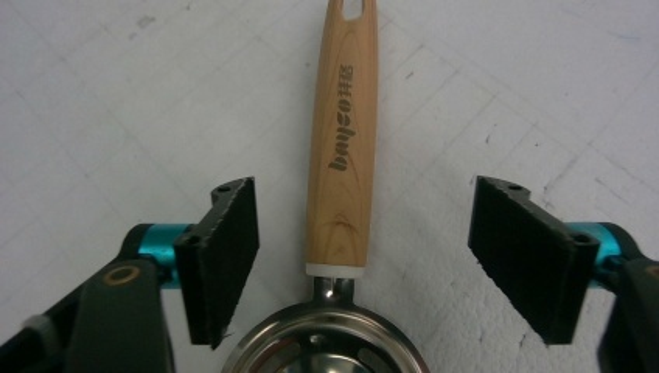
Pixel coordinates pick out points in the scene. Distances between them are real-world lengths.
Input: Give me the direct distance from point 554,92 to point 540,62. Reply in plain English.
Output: It's about 0.015m.
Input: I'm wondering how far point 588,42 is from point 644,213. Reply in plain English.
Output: Straight line: 0.077m.
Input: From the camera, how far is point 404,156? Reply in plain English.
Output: Close to 0.135m.
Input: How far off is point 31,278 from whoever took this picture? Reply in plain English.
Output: Point 31,278 sits about 0.125m away.
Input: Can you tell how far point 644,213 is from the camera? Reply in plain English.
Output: It's roughly 0.126m from the lens.
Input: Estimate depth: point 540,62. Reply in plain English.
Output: Point 540,62 sits about 0.146m away.
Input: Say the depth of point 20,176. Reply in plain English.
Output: It's roughly 0.137m from the lens.
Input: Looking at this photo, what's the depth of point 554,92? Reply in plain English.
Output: Close to 0.142m.
